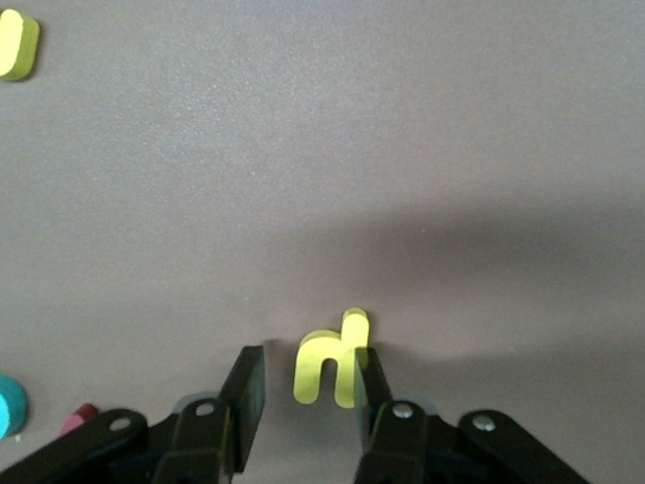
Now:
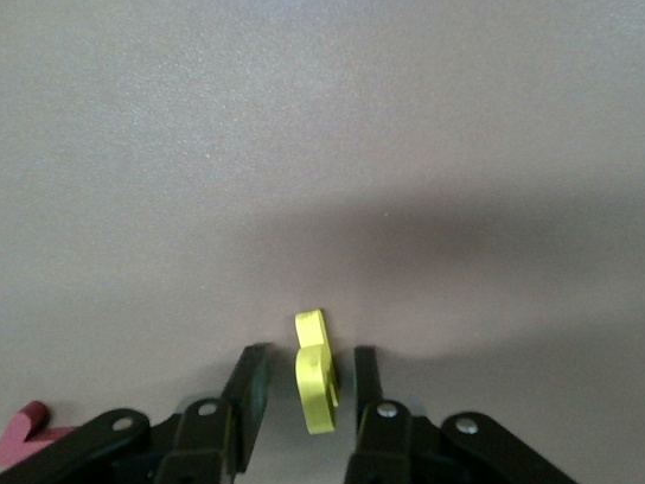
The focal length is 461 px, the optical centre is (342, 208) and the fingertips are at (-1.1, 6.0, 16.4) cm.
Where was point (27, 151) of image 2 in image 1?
[86, 168]
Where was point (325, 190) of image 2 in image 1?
[364, 206]
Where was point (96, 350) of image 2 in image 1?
[145, 356]
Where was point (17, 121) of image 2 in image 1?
[77, 141]
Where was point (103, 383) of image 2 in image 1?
[151, 388]
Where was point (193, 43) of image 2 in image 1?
[241, 67]
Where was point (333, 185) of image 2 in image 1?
[372, 202]
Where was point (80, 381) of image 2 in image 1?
[129, 386]
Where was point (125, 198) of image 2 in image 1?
[174, 213]
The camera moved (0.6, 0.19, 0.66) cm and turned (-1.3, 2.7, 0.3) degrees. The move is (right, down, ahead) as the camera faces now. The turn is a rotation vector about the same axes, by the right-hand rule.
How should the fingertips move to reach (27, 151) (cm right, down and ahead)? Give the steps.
In image 1: (86, 168)
Lens distortion: small
Without the rotation = (86, 168) rotated by (1.3, -2.7, -0.3) degrees = (56, 158)
Parallax in x = 56 - 27 = 29 px
Pixels from centre = 56 - 342 = -286 px
Depth = (focal length * move right - pixels from centre * move ahead) / parallax = (461 * 0.6 - (-286) * 0.66) / 29 = (276.6 - (-188.76)) / 29 = 465.36 / 29 = 16.0 cm
Right of the camera = (x - centre x) * depth / focal length = (27 - 342) * 16.0 / 461 = -10.9 cm
Down from the camera = (y - centre y) * depth / focal length = (151 - 208) * 16.0 / 461 = -2.0 cm
From the fingertips = (right, down, depth) - fingertips = (-10.9, -2.0, 16.0) - (-1.1, 6.0, 16.4) = (-9.8, -8.0, -0.4) cm
Between the fingers? no
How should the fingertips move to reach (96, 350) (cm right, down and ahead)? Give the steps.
In image 1: (145, 356)
Lens distortion: small
Without the rotation = (145, 356) rotated by (1.3, -2.7, -0.3) degrees = (121, 349)
Parallax in x = 121 - 96 = 25 px
Pixels from centre = 121 - 342 = -221 px
Depth = (focal length * move right - pixels from centre * move ahead) / parallax = (461 * 0.6 - (-221) * 0.66) / 25 = (276.6 - (-145.86)) / 25 = 422.46 / 25 = 16.9 cm
Right of the camera = (x - centre x) * depth / focal length = (96 - 342) * 16.9 / 461 = -9.0 cm
Down from the camera = (y - centre y) * depth / focal length = (350 - 208) * 16.9 / 461 = 5.2 cm
From the fingertips = (right, down, depth) - fingertips = (-9.0, 5.2, 16.9) - (-1.1, 6.0, 16.4) = (-7.9, -0.8, 0.5) cm
Between the fingers? no
